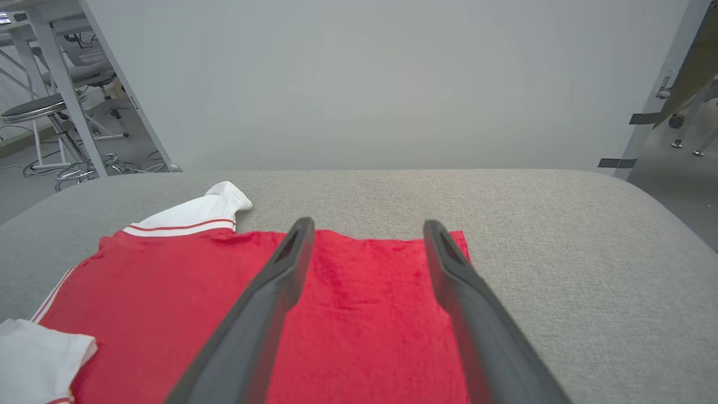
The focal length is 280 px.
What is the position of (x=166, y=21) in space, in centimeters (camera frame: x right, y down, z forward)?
(-43.2, -40.7, 60.3)

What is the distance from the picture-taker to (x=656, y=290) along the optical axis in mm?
234

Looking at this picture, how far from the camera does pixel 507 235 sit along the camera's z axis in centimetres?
30.2

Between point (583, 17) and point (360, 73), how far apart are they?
0.39 metres

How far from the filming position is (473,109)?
55.2 centimetres

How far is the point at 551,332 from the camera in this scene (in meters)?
0.21

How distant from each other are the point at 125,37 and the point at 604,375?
102.6cm

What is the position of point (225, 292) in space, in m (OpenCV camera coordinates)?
(-0.130, 0.091, 0.271)

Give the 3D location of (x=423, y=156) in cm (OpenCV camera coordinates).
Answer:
(15.1, -10.3, 63.8)

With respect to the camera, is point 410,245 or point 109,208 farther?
point 109,208

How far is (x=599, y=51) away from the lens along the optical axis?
0.44m

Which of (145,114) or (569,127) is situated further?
(145,114)

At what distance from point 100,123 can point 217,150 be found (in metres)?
2.03

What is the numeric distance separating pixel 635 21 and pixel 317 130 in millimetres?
609

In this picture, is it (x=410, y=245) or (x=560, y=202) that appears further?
(x=560, y=202)

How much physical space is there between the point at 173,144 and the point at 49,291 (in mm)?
628

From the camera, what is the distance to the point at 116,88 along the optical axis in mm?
2125

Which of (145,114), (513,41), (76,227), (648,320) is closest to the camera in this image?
(648,320)

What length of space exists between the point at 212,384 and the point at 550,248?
1.058 feet

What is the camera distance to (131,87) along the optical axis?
2.429ft

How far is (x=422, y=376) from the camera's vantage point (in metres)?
0.20

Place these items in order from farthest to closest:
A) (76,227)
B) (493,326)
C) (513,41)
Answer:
(513,41)
(76,227)
(493,326)

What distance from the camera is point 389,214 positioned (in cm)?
34.9
